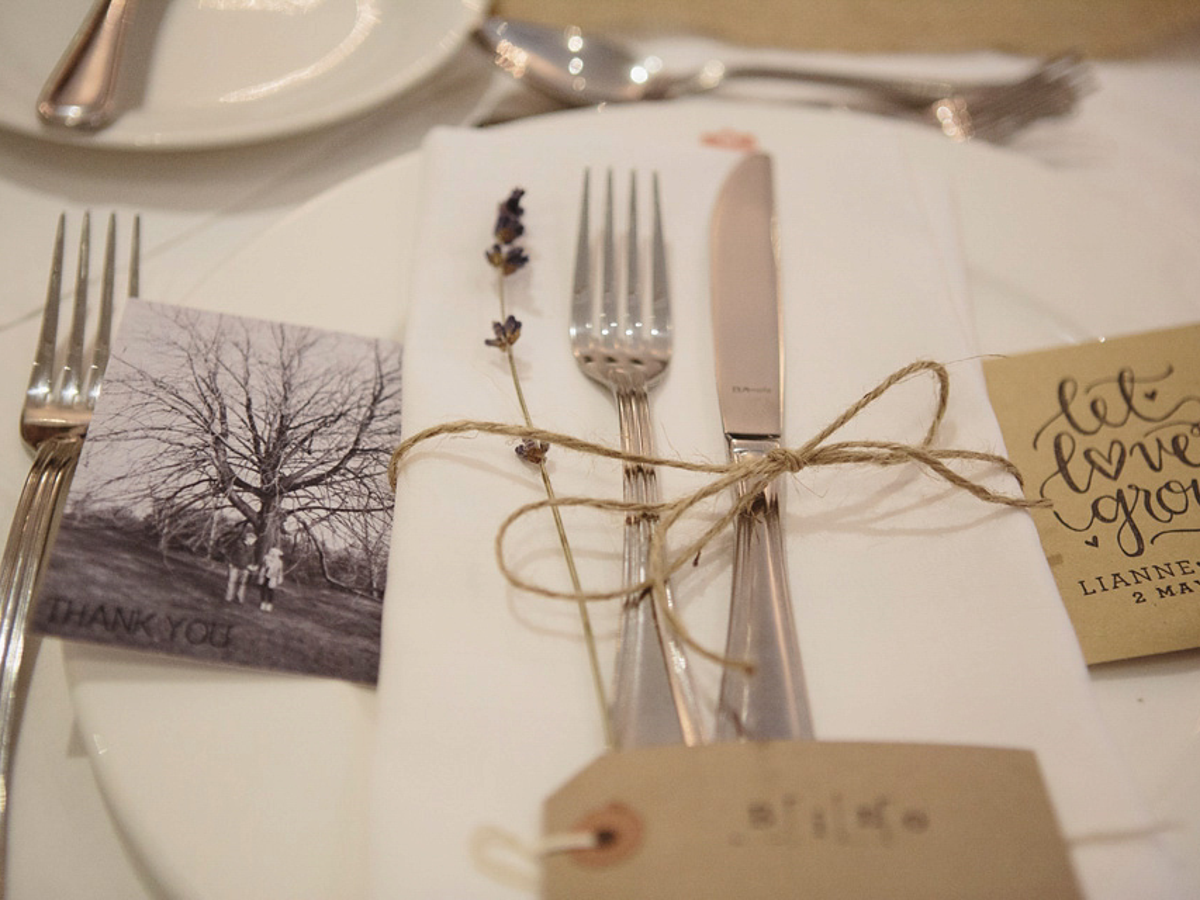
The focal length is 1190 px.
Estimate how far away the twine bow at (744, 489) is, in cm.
26.3
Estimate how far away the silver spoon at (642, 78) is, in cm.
40.2
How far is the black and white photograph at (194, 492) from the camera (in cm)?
26.5
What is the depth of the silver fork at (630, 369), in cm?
28.2
